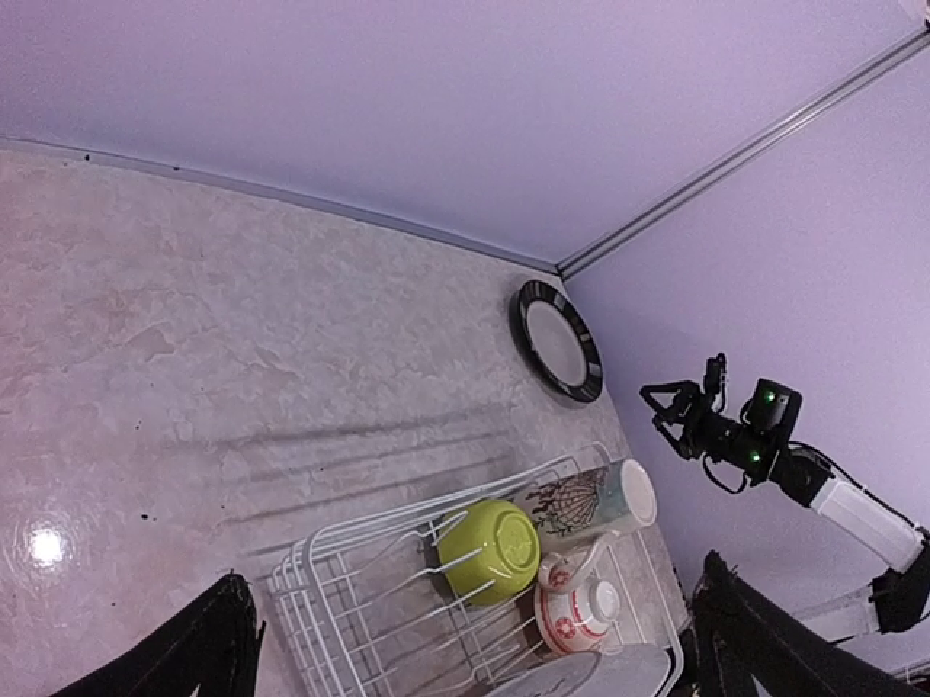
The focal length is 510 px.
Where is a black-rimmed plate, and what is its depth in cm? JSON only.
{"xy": [550, 330], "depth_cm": 85.2}
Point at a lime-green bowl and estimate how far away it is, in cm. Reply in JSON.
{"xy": [496, 529], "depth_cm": 45.1}
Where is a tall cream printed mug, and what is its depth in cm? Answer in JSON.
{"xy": [579, 511], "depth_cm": 49.1}
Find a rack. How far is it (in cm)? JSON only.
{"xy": [372, 617], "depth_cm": 39.6}
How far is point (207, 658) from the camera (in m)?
0.073
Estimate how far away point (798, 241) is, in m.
0.770
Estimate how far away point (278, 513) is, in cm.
38.5
